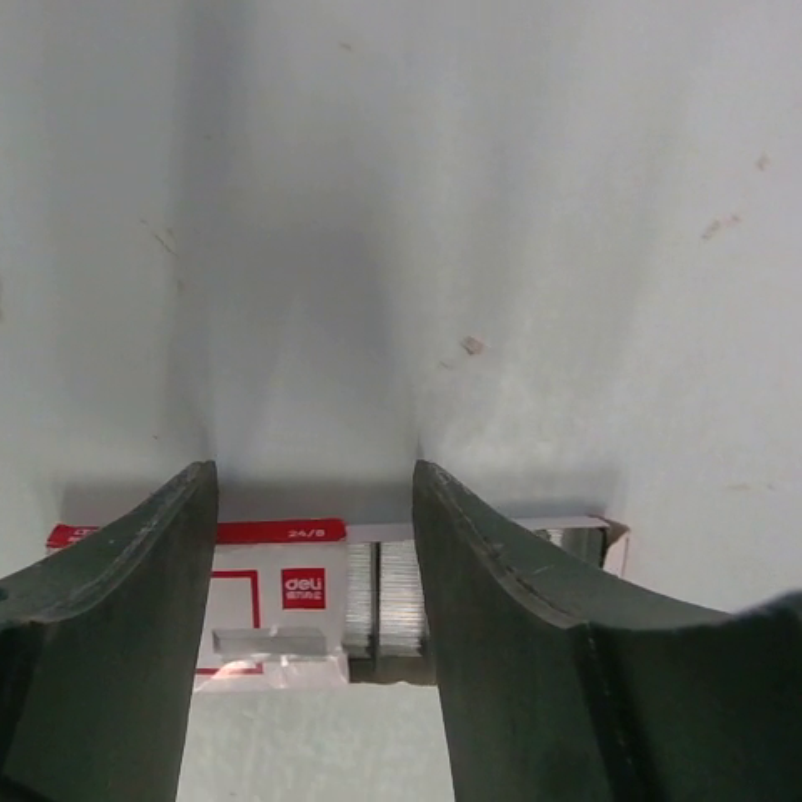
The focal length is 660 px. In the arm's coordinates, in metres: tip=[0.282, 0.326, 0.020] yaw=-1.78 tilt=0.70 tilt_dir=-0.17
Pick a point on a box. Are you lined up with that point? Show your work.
Box: at (279, 585)
Going straight down, the gripper lands at: (313, 475)
Gap right in the image ~ -0.009 m
Gap up in the image ~ -0.027 m
Image right, in the arm's axes = (cos(yaw), sin(yaw)) = (cos(-1.78), sin(-1.78)) = (-0.208, -0.978)
Image up, in the arm's axes = (-sin(yaw), cos(yaw)) = (0.978, -0.208)
Move = gap right * image right + gap up * image up = -0.009 * (-0.208, -0.978) + (-0.027) * (0.978, -0.208) = (-0.025, 0.014) m
New position = tip + move = (0.282, 0.326) + (-0.025, 0.014) = (0.257, 0.340) m
Length of the move = sqrt((-0.025)**2 + 0.014**2) = 0.029 m
Lined up (within 0.02 m)? 0.029 >= 0.02, so no
